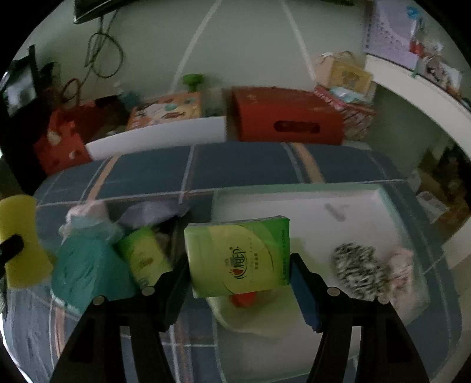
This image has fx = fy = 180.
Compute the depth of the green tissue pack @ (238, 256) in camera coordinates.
101 mm
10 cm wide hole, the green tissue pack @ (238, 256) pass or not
yes
